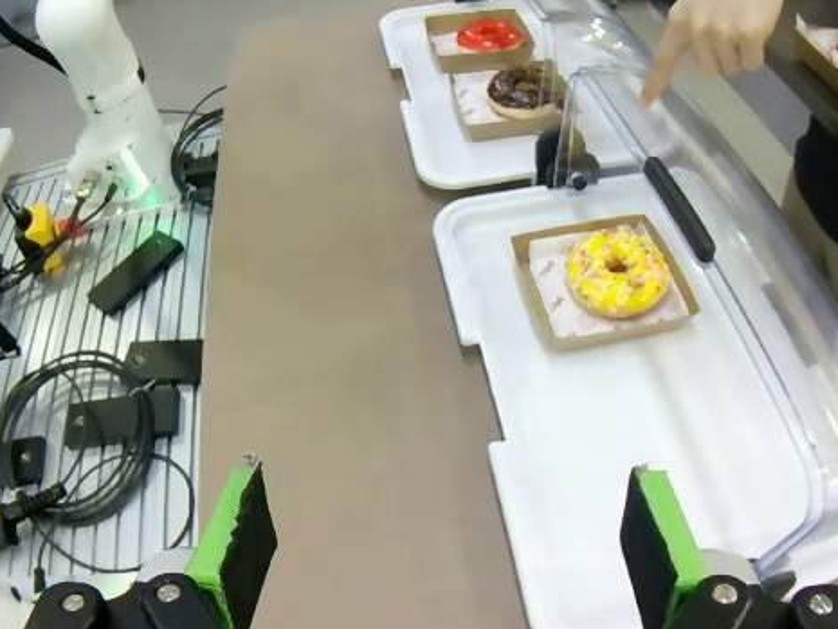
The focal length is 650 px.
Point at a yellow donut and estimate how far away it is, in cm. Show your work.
Location: (617, 269)
Endpoints: (568, 273), (669, 273)
Size in the image = 669 − 568 = 101 px
Physical size ≈ 9.4 cm
Distance = focal length × physical size / size in the image = 650 × 9.4 / 101 = 60.5 cm
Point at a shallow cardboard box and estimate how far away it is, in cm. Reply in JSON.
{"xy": [519, 242], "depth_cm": 61.8}
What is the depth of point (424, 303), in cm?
61.9
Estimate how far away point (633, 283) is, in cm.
56.2
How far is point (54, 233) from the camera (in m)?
0.900
